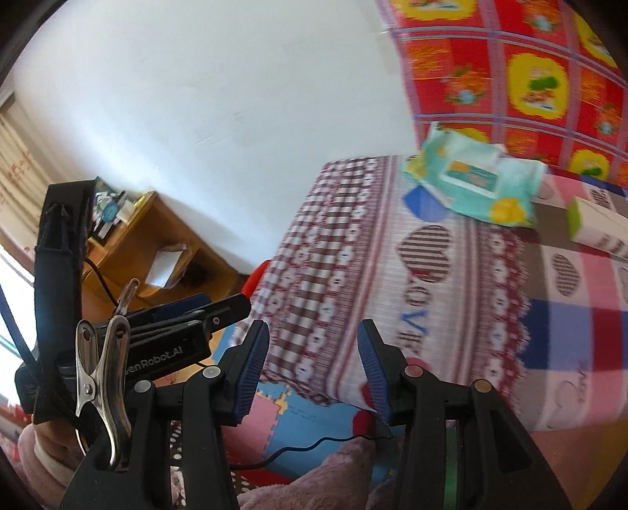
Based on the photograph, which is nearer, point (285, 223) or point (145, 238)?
point (285, 223)

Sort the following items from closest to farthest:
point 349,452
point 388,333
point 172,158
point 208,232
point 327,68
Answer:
point 388,333 < point 327,68 < point 349,452 < point 172,158 < point 208,232

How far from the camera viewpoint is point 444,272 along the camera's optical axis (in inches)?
9.99

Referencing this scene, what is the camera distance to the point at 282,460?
2.646ft

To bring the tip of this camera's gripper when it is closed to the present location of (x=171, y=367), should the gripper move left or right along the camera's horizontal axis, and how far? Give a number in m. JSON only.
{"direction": "left", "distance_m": 0.068}

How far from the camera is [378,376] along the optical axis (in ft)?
0.265

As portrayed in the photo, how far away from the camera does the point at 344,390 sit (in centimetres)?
22.6

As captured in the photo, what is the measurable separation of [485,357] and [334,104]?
1.415ft

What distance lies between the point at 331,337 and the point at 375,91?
14.59 inches

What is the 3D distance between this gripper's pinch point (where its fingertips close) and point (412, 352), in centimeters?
14.6

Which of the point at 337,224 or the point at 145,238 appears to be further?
the point at 145,238

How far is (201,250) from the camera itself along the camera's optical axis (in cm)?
115.9

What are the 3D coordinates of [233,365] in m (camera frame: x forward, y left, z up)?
(0.083, 0.031, -0.039)

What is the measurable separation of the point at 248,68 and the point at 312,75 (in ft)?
0.409

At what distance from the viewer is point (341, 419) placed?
845mm

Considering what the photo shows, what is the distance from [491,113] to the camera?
0.807 ft

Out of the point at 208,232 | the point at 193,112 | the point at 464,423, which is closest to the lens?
the point at 464,423

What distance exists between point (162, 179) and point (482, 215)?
3.212 ft

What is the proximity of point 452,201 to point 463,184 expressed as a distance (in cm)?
3.5

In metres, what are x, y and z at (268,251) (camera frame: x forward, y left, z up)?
(0.981, 0.190, 0.045)

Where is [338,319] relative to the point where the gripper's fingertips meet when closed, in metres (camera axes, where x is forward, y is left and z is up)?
(0.147, -0.026, -0.029)

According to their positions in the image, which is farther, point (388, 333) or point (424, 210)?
point (424, 210)

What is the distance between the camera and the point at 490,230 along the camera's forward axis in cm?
25.3

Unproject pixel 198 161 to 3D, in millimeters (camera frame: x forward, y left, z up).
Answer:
(608, 343, 297)

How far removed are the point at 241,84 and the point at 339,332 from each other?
46.8 cm

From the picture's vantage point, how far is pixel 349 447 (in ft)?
1.973

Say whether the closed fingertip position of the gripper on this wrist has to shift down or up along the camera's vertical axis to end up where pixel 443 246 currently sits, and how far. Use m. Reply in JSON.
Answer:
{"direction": "up", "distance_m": 0.056}
